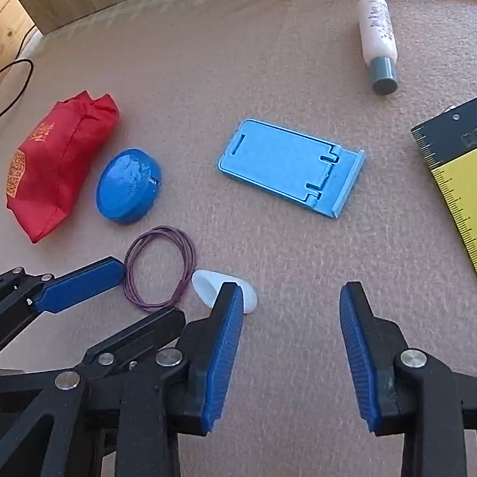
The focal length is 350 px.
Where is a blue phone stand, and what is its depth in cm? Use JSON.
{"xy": [292, 168], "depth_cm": 18.1}
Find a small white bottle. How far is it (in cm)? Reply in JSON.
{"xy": [379, 44], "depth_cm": 17.7}
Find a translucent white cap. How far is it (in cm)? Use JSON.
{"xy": [208, 283], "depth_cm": 16.9}
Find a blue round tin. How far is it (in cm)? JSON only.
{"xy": [129, 193], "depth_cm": 20.0}
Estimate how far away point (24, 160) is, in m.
0.21
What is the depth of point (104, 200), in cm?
20.6
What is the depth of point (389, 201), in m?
0.16
